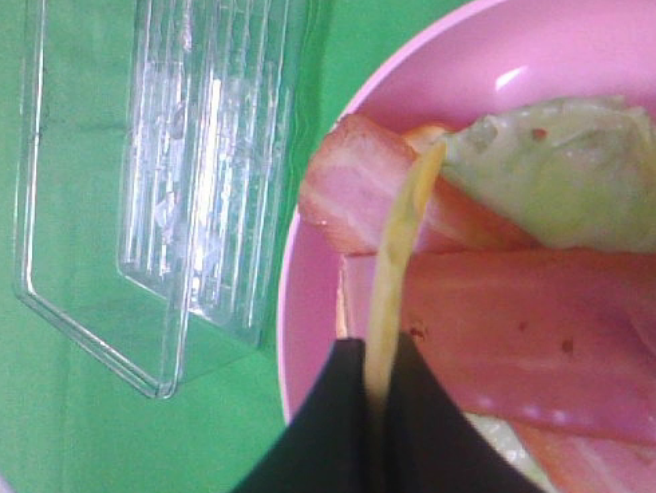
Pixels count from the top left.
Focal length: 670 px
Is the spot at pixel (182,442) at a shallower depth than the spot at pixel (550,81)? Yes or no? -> no
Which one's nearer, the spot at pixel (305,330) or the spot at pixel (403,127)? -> spot at pixel (403,127)
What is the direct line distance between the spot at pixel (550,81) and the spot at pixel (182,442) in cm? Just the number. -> 24.7
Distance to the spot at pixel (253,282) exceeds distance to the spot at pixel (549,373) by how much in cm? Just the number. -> 12.5
